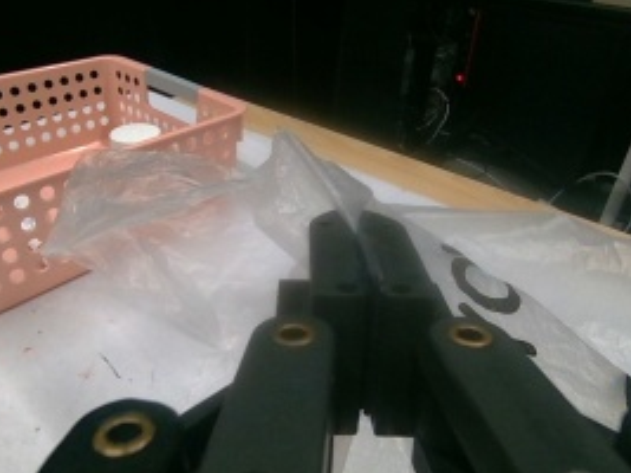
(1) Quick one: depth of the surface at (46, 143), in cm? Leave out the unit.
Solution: 48.5
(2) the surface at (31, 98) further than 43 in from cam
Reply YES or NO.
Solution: NO
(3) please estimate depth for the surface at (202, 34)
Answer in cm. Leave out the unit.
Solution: 130.4
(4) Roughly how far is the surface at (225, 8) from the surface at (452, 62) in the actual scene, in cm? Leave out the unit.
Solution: 94.9
